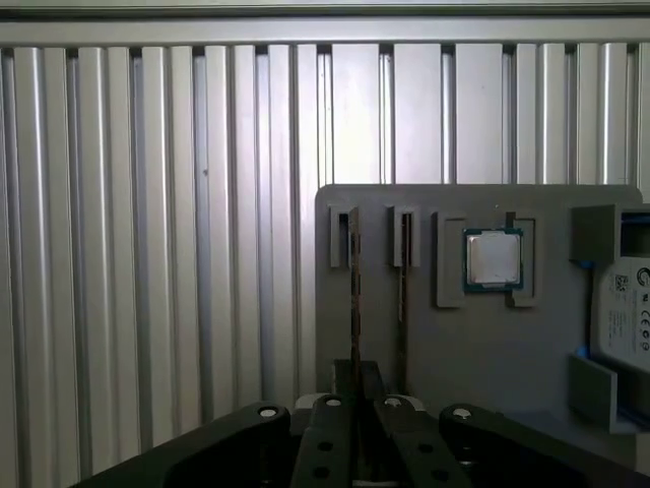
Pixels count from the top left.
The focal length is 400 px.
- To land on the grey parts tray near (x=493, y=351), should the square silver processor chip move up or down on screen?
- down
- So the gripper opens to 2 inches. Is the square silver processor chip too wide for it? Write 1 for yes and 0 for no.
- 0
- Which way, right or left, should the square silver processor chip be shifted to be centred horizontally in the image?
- left
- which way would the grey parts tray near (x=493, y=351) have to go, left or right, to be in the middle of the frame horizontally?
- left
